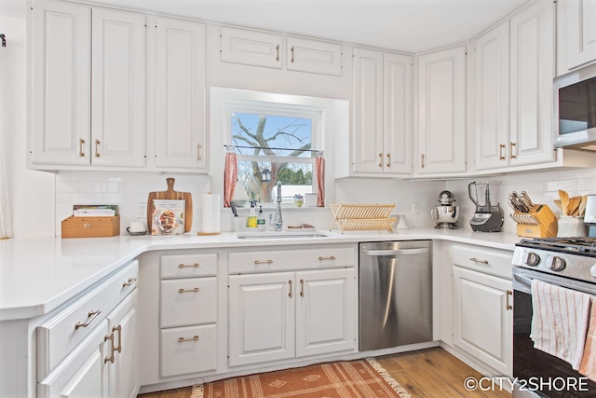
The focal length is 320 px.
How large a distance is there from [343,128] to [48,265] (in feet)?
7.05

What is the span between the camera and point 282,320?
207 cm

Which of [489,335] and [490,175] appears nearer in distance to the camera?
[489,335]

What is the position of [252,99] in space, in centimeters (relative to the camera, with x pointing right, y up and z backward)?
(-36, 79, -256)

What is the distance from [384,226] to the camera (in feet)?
8.54

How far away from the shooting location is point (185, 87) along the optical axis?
7.22ft

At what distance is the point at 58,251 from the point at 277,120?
1.83 metres

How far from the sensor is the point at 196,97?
222cm

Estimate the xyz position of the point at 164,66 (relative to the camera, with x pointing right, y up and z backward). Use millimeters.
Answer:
(-901, 891, -2164)

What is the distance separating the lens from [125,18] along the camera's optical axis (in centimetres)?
210

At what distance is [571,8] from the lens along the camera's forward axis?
5.94 ft

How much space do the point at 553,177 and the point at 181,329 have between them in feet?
8.68

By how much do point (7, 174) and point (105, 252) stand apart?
4.07ft

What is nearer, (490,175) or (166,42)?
(166,42)

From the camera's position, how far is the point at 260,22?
7.50ft

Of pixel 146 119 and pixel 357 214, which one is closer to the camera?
pixel 146 119

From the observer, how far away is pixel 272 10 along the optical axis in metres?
2.15

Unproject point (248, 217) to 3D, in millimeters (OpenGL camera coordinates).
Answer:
(-398, -149, -2562)

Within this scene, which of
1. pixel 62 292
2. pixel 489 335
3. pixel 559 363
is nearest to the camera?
pixel 62 292

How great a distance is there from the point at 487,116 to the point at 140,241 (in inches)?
99.8

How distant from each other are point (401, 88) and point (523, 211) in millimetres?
1310

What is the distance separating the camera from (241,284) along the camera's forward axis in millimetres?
2004

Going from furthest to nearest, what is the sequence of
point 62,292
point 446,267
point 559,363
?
point 446,267, point 559,363, point 62,292
